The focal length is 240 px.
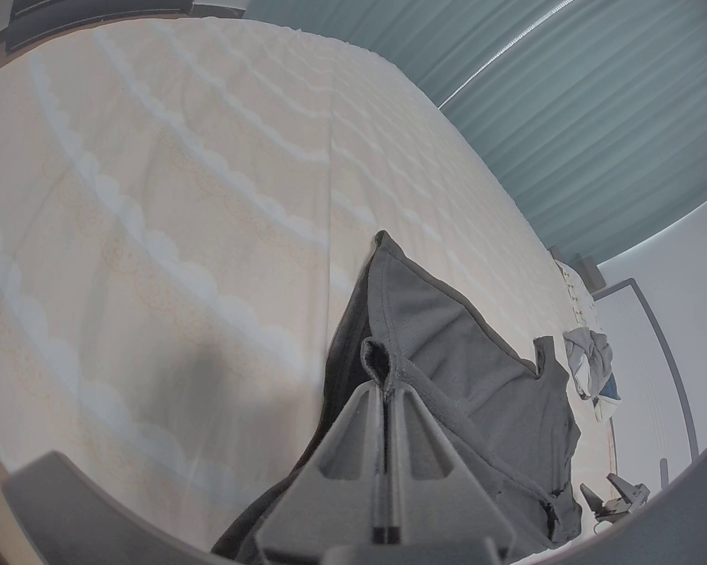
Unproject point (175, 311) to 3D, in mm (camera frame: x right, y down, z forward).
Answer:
(-92, 16, 109)

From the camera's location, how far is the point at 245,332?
0.127 metres

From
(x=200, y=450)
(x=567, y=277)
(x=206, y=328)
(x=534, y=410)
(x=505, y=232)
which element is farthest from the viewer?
(x=567, y=277)

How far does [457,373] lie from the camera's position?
0.209m

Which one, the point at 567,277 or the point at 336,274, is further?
the point at 567,277

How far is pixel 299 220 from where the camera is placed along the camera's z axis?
0.176 metres

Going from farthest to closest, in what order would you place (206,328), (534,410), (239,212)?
(534,410) → (239,212) → (206,328)

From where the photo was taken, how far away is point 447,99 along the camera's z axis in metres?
1.106

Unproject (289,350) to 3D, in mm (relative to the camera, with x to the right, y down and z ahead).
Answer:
(-38, 40, 137)

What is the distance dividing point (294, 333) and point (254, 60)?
35.3 cm

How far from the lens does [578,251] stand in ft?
4.486

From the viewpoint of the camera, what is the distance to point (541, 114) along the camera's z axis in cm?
93.2

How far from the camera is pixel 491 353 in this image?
261 mm

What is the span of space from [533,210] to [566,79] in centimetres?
90.1

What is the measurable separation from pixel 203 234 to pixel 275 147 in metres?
0.117

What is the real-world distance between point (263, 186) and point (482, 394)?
11.15 inches

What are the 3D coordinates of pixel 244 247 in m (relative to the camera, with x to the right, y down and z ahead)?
(-0.070, -0.021, 0.146)

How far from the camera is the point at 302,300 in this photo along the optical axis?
154mm

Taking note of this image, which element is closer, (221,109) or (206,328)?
(206,328)

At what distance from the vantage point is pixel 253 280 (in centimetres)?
14.1

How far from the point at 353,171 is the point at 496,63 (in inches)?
58.41

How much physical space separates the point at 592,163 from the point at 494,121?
736mm

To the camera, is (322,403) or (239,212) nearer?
(322,403)
